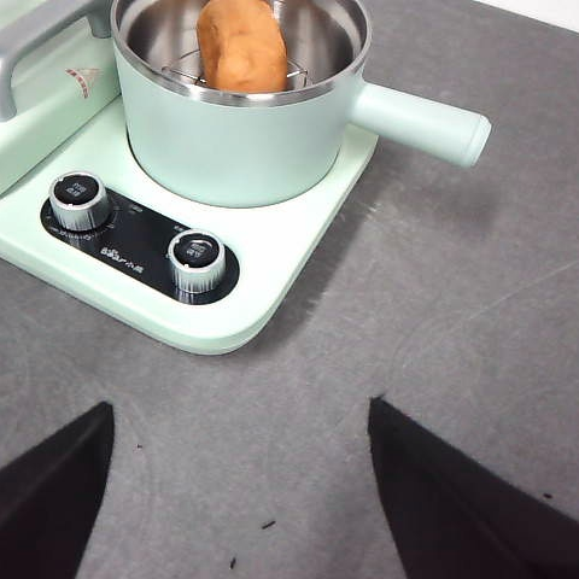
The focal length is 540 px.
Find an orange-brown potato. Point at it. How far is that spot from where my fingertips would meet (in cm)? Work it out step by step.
Where the fingertips would meet: pixel (243, 418), depth ≈ 12.3 cm
Orange-brown potato: pixel (241, 45), depth ≈ 32.3 cm
Ahead = object depth - fingertip depth = 32.3 - 12.3 = 20.0 cm
Right of the fingertips ≈ 0.1 cm
Down from the fingertips ≈ -17.3 cm
Distance = √(ahead² + right² + down²) = √(20.0² + 0.1² + (-17.3)²) = 26.4 cm
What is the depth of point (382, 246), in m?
0.420
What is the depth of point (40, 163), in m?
0.370
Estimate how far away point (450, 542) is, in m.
0.084
